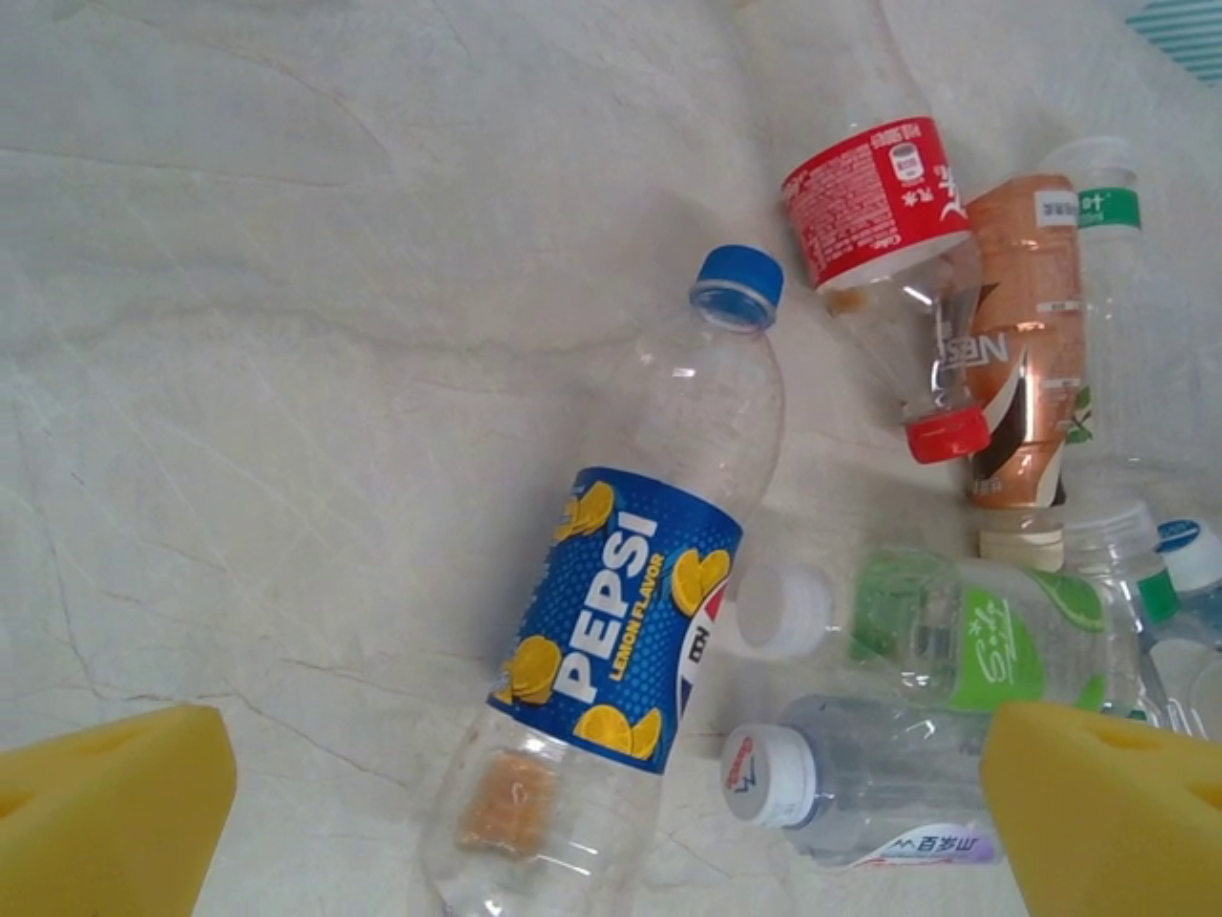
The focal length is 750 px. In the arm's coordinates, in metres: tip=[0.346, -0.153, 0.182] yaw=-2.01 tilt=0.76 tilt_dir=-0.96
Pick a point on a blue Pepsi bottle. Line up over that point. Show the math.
Blue Pepsi bottle: at (640, 612)
Spot straight below the gripper: (388, 658)
Offset right in the image ≈ 0.058 m
Offset up in the image ≈ 0.014 m
Image right, in the arm's axes = (cos(yaw), sin(yaw)) = (cos(-2.01), sin(-2.01)) = (-0.425, -0.905)
Image up, in the arm's axes = (-sin(yaw), cos(yaw)) = (0.905, -0.425)
Move = offset right · image right + offset up · image up = 0.058 · (-0.425, -0.905) + 0.014 · (0.905, -0.425) = (-0.012, -0.058) m
New position = tip + move = (0.346, -0.153) + (-0.012, -0.058) = (0.334, -0.211) m
Distance to move = √((-0.012)² + (-0.058)²) = 0.059 m
Already lined up (within 0.02 m)? 0.059 ≥ 0.02, so no
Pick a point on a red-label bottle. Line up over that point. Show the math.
Red-label bottle: at (879, 201)
Spot straight below the gripper: (388, 658)
Offset right in the image ≈ 0.156 m
Offset up in the image ≈ 0.159 m
Image right, in the arm's axes = (cos(yaw), sin(yaw)) = (cos(-2.01), sin(-2.01)) = (-0.425, -0.905)
Image up, in the arm's axes = (-sin(yaw), cos(yaw)) = (0.905, -0.425)
Move = offset right · image right + offset up · image up = 0.156 · (-0.425, -0.905) + 0.159 · (0.905, -0.425) = (0.078, -0.209) m
New position = tip + move = (0.346, -0.153) + (0.078, -0.209) = (0.424, -0.362) m
Distance to move = √(0.078² + (-0.209)²) = 0.223 m
Already lined up (within 0.02 m)? 0.223 ≥ 0.02, so no
